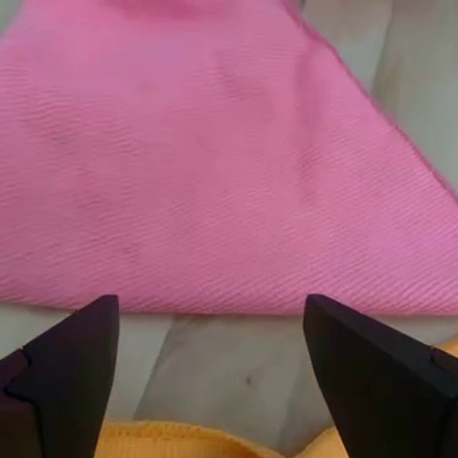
Gust hitting the pink towel at pixel (148, 155) on its outward-facing side: would it move right or left in the photo?
1) left 2) right
-> 2) right
To put the pink towel at pixel (148, 155) at the image centre by turning the camera, should the camera turn left or right?
1) left 2) right
-> 1) left
If this photo were rotated 180 degrees, which side would the cloth at pixel (143, 445) be on, right or left?
1) left 2) right
-> 2) right
